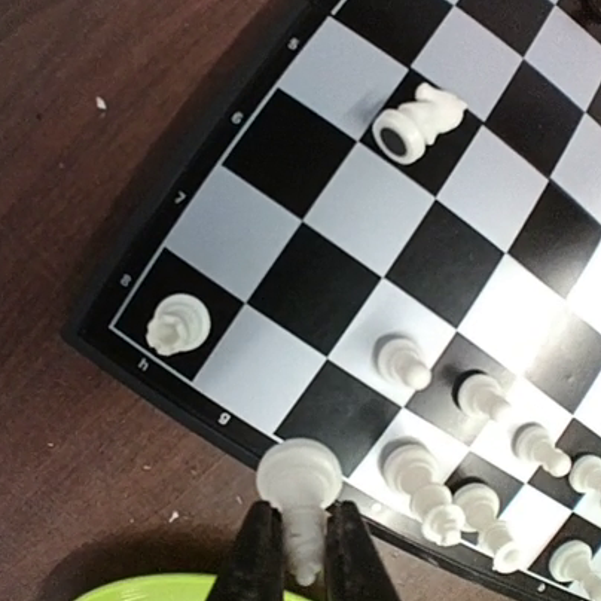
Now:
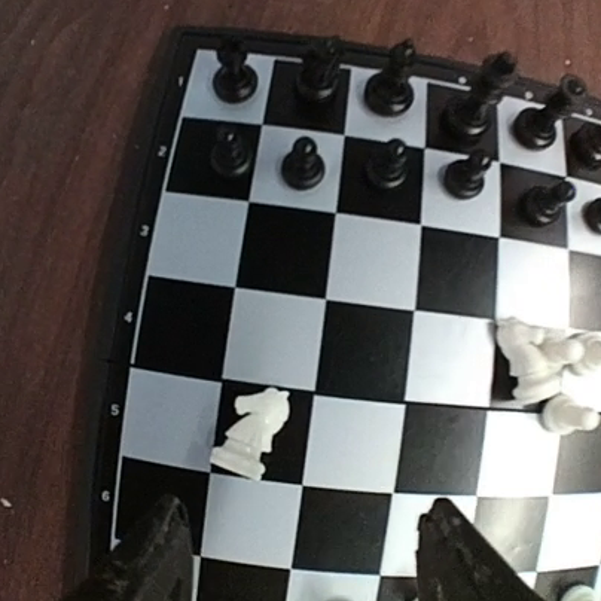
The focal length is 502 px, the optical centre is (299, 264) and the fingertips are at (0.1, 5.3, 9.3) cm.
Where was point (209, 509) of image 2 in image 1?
[337, 176]
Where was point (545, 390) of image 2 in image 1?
out of view
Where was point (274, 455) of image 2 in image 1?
[432, 150]
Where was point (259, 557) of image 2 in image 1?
[360, 248]
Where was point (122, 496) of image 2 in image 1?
[255, 125]
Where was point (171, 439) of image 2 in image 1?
[334, 96]
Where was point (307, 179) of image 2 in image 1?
out of view
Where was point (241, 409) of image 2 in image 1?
[422, 95]
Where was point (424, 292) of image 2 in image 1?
[597, 105]
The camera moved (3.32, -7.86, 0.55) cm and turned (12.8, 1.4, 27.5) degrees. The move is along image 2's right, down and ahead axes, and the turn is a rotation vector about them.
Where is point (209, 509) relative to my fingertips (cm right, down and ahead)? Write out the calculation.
In image 1: (337, 176)
Lens distortion: too large to triangulate
Estimated depth ≈ 15.6 cm
Right of the camera ≈ -3.1 cm
Down from the camera ≈ 8.4 cm
From the fingertips = (right, down, depth) - fingertips = (-3.1, 8.4, 15.6) - (0.1, 5.3, 9.3) = (-3.2, 3.1, 6.3) cm
If I closed now, would that point be between the fingertips? no
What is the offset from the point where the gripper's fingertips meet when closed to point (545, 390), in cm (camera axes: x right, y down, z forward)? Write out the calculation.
In image 1: out of view, so can't triangulate
Estimated depth ≈ 15.2 cm
Right of the camera ≈ 8.3 cm
Down from the camera ≈ 4.3 cm
From the fingertips = (right, down, depth) - fingertips = (8.3, 4.3, 15.2) - (0.1, 5.3, 9.3) = (8.2, -1.0, 5.9) cm
If I closed now, would that point be between the fingertips? no
